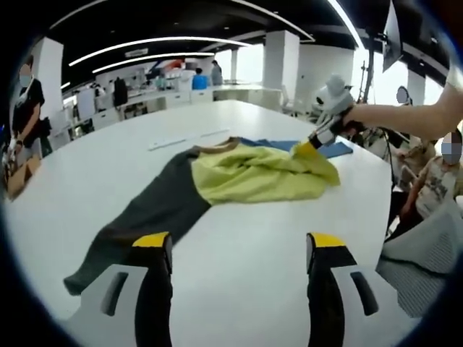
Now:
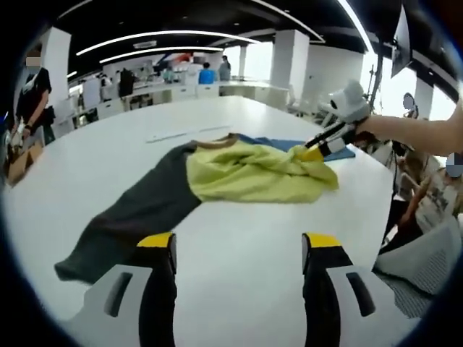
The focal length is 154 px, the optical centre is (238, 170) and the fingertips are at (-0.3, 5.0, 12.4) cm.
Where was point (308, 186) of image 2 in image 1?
[311, 183]
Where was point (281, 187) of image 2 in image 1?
[286, 185]
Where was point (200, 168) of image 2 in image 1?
[207, 172]
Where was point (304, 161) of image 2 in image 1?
[306, 159]
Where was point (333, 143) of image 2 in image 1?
[322, 135]
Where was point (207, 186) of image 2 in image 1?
[215, 190]
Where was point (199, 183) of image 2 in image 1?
[207, 187]
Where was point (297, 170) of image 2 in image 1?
[300, 168]
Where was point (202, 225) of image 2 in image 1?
[214, 228]
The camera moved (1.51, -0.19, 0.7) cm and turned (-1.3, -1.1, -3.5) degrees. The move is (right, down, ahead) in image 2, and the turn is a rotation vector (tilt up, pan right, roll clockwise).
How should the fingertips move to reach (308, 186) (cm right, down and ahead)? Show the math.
Same point in image 1: (311, 183)
Lens distortion: small
With the camera's turn undone = (311, 183) rotated by (1.3, 1.1, 3.5) degrees = (314, 184)
Parallax in x = 314 - 308 = 6 px, too small to triangulate
Estimated depth ≈ 27.6 cm
Right of the camera ≈ 13.6 cm
Down from the camera ≈ 3.2 cm
Offset = (right, down, depth) - fingertips = (13.6, 3.2, 27.6) - (-0.3, 5.0, 12.4) = (13.9, -1.8, 15.2) cm
Would closing now pinch that exact spot? no
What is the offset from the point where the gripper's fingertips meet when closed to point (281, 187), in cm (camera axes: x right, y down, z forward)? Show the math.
Same point in image 1: (286, 185)
Lens distortion: small
With the camera's turn undone = (286, 185) rotated by (1.3, 1.1, 3.5) degrees = (288, 185)
Parallax in x = 288 - 281 = 7 px, too small to triangulate
Estimated depth ≈ 26.9 cm
Right of the camera ≈ 7.7 cm
Down from the camera ≈ 3.1 cm
Offset = (right, down, depth) - fingertips = (7.7, 3.1, 26.9) - (-0.3, 5.0, 12.4) = (8.0, -1.9, 14.5) cm
Would closing now pinch that exact spot? no
